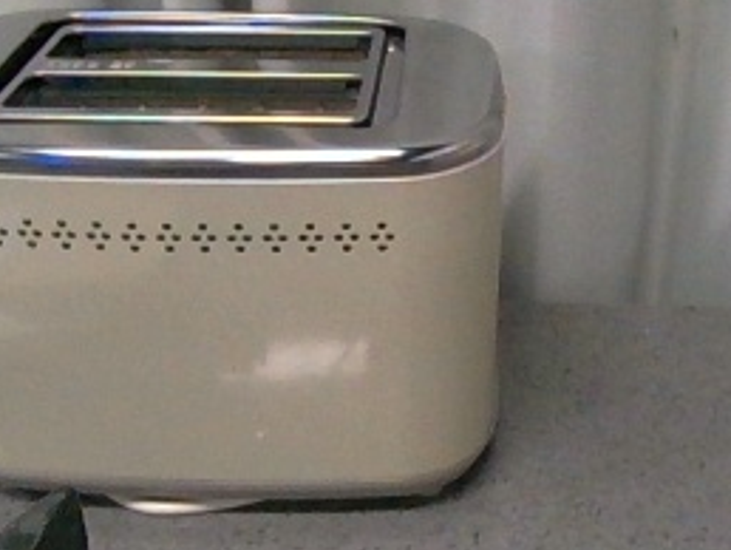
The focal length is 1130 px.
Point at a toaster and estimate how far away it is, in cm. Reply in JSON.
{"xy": [202, 236], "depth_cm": 42.7}
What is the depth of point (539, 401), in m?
0.58
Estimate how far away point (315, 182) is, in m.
0.42
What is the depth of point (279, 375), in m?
0.46
